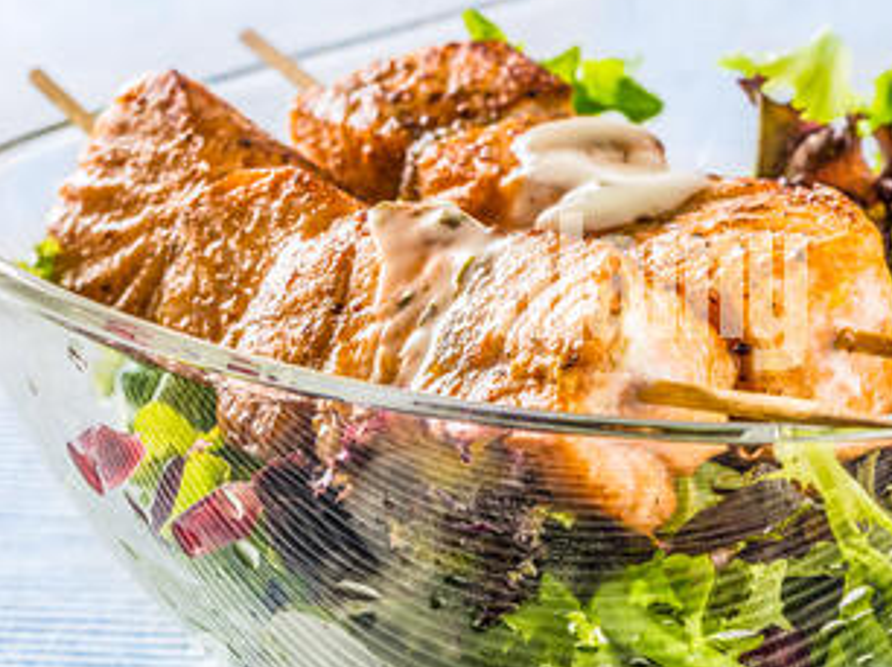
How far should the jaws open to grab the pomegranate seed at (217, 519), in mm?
About 9 millimeters across.
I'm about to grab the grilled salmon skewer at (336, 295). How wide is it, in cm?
That'd be about 4.4 centimeters.
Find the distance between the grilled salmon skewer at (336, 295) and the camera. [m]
That's 0.445 meters.
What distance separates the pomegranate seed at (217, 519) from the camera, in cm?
Its depth is about 42.9 centimeters.
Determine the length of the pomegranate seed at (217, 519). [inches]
close to 0.6 inches
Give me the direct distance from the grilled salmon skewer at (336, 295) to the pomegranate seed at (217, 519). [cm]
About 4.4 centimeters apart.
